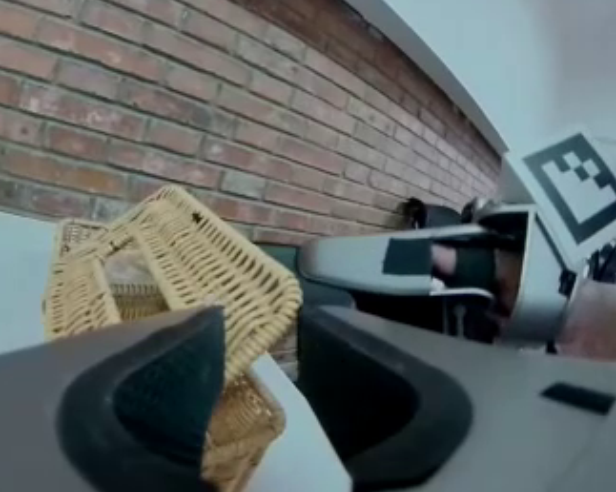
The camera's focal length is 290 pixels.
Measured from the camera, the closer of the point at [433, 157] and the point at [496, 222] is the point at [496, 222].
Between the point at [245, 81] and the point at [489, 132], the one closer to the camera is the point at [245, 81].
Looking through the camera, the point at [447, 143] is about 112 cm away.
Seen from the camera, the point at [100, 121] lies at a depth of 38 cm.
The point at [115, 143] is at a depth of 41 cm.
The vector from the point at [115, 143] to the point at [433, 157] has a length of 110 cm.
